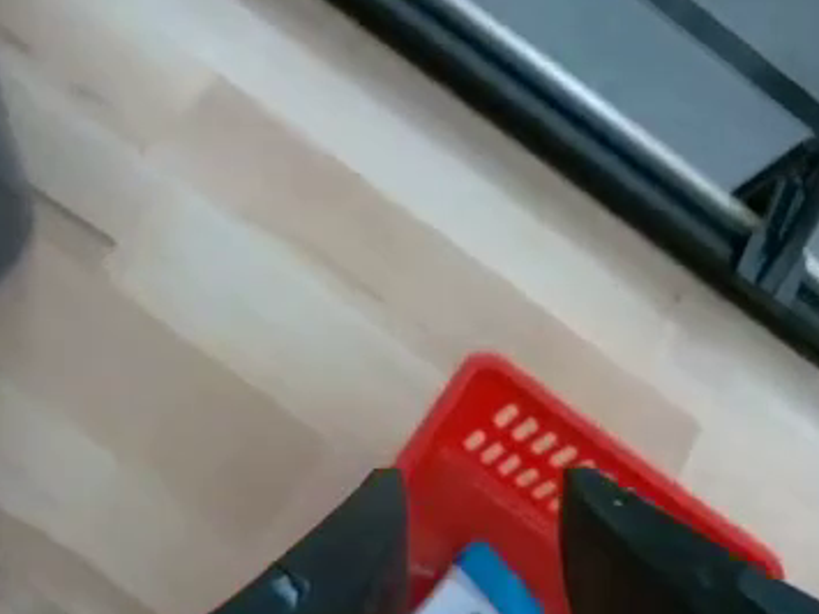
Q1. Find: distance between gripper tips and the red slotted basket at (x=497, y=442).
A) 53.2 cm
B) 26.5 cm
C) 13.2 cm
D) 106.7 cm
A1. C) 13.2 cm

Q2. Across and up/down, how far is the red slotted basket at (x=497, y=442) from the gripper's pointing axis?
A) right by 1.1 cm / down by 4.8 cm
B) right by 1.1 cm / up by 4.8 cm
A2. A) right by 1.1 cm / down by 4.8 cm

